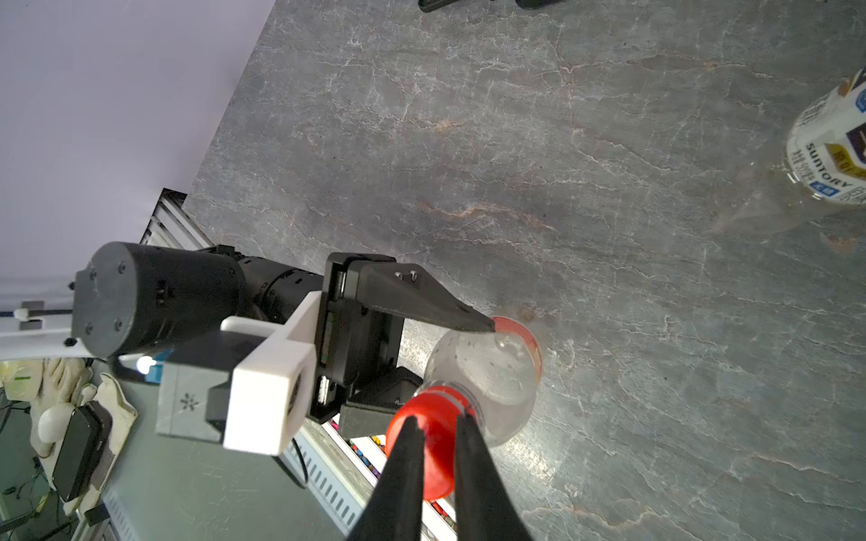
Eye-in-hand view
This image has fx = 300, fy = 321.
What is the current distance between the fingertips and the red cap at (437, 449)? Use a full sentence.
The red cap at (437, 449) is located 0.4 centimeters from the end effector's fingertips.
